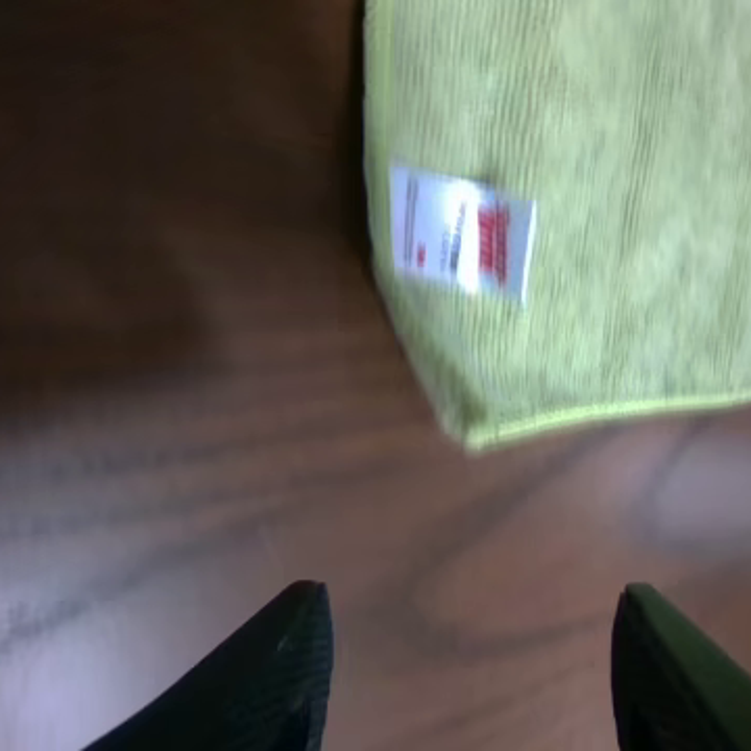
From the cloth at (727, 136), the jaws are off to the left as seen in the photo.
To reach the small white tag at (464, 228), the cloth at (727, 136) would have to move horizontally in the image, toward the left.
best vertical move in the frame to get closer to the small white tag: up
